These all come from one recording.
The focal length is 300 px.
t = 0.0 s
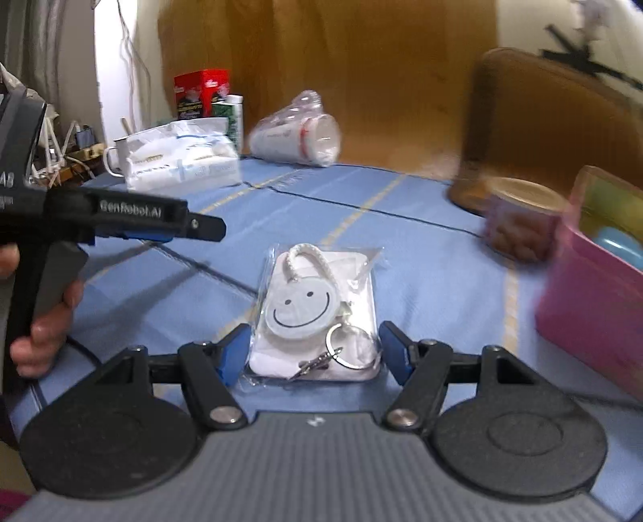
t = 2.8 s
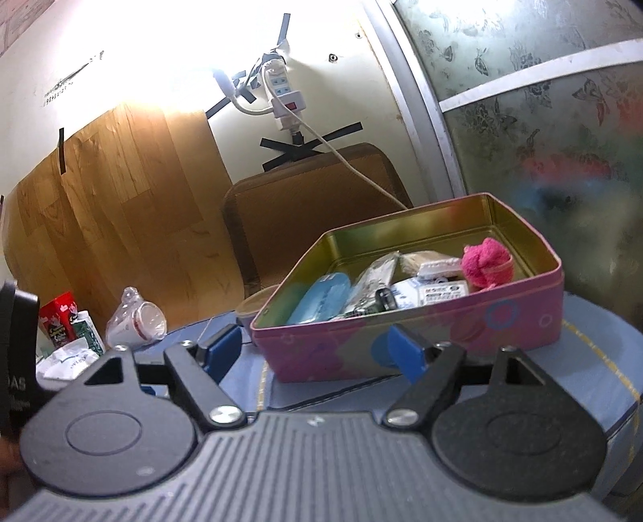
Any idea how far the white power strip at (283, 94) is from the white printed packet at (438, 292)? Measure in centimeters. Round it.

The distance separating the white power strip at (283, 94) and the white printed packet at (438, 292) is roughly 48cm.

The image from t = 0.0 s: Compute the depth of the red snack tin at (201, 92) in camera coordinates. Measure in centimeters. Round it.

The red snack tin at (201, 92) sits 46cm from the camera.

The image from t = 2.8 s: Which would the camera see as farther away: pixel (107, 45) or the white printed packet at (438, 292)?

Between pixel (107, 45) and the white printed packet at (438, 292), the greater distance from the camera belongs to pixel (107, 45).

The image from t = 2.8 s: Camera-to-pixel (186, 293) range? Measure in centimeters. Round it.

The distance from the camera to pixel (186, 293) comes out to 64cm.

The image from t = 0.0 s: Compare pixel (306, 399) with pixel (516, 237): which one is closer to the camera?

In the comparison between pixel (306, 399) and pixel (516, 237), the closer to the camera is pixel (306, 399).

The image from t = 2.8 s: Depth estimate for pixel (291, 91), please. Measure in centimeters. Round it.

Seen from the camera, pixel (291, 91) lies at a depth of 54cm.

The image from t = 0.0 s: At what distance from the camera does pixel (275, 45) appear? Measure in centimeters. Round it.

Pixel (275, 45) lies at roughly 48cm from the camera.

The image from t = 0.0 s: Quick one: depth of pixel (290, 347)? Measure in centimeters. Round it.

The distance from the camera to pixel (290, 347) comes out to 13cm.

